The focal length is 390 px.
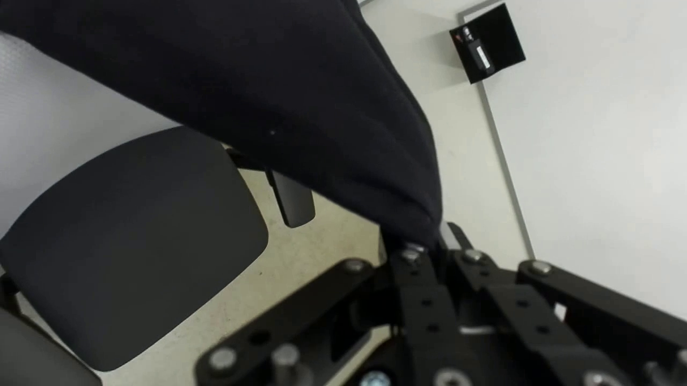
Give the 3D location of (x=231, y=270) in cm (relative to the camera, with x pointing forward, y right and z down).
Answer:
(98.4, -28.3, 19.2)

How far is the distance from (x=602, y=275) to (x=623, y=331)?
5.840 ft

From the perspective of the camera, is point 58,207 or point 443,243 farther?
point 58,207

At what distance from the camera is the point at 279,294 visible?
1.835m

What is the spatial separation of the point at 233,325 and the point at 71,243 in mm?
1059

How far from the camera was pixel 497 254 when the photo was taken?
179.4 cm

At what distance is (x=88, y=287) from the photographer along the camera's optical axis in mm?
774

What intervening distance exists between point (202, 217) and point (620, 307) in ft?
2.959

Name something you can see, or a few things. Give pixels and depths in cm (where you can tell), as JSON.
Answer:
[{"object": "shirt", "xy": [257, 80]}, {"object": "chair seat", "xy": [139, 252], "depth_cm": 82.7}]

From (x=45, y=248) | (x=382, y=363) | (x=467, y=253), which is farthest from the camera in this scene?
(x=45, y=248)

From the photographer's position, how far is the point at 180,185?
34.19 inches

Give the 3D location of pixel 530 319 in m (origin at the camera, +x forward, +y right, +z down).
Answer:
(0.093, 0.044, 0.030)

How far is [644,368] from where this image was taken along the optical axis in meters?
0.099

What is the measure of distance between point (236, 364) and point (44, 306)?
2.876 feet

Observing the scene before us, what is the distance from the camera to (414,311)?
0.095 metres

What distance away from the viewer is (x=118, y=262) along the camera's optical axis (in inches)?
31.61

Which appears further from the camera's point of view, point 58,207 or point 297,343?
point 58,207

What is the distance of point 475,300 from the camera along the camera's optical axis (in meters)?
0.118
